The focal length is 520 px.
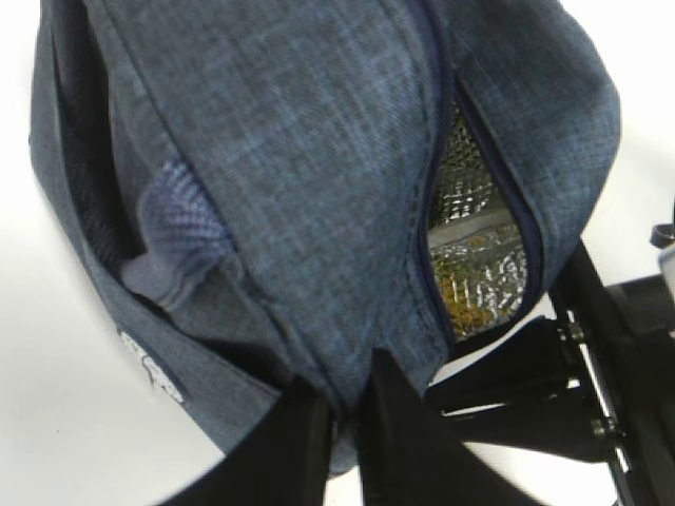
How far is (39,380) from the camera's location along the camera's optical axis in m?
0.243

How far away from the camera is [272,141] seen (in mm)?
98

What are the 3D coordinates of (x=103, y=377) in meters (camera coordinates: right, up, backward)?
(-0.111, -0.068, -0.249)

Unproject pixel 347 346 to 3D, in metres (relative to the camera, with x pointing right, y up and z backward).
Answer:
(0.002, -0.021, -0.099)

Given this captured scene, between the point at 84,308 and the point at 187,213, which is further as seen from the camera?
the point at 84,308

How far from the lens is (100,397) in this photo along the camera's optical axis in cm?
24.5

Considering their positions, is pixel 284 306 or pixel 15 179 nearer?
pixel 284 306

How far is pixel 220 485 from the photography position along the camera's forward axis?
6.5cm

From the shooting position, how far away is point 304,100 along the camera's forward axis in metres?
0.101

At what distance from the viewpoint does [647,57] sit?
1.504 ft

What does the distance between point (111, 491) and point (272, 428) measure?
0.189 metres

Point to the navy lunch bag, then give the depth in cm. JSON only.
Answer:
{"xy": [307, 190], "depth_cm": 9.9}

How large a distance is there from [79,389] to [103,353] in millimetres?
19

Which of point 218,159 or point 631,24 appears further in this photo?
point 631,24

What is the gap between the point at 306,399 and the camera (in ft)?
0.295

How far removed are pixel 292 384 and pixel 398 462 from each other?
0.099 ft

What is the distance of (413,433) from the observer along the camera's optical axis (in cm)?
8.0

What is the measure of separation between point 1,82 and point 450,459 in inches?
13.43
